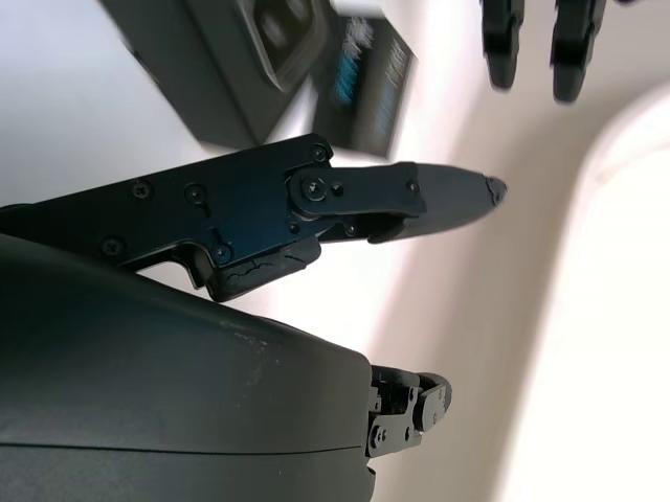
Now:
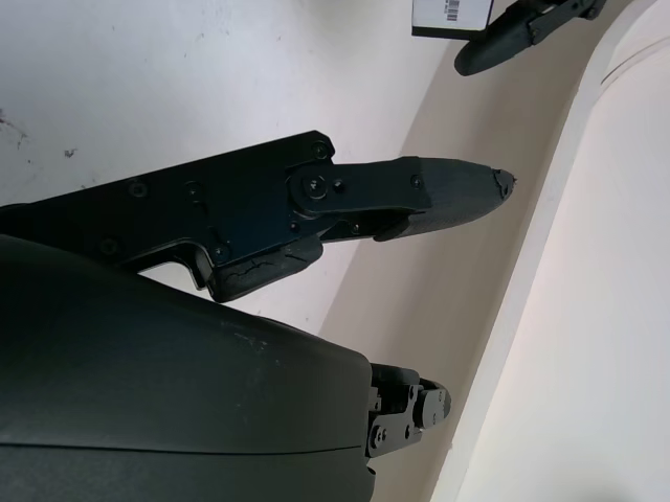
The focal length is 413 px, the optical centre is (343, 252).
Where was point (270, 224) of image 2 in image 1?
on the gripper
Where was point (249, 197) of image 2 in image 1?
on the gripper
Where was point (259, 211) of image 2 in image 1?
on the gripper
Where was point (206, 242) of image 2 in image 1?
on the gripper
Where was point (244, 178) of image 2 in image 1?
on the gripper
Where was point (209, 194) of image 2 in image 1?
on the gripper
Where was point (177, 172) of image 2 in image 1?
on the gripper
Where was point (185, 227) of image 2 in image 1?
on the gripper
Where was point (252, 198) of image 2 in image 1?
on the gripper
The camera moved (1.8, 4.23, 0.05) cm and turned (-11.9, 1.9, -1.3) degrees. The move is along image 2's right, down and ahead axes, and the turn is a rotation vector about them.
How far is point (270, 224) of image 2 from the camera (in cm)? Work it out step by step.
Same point in image 1: it moves with the camera, so can't triangulate
Depth ~ 7.8 cm
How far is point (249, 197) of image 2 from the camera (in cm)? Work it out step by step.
Same point in image 1: it moves with the camera, so can't triangulate
Depth ~ 7.8 cm
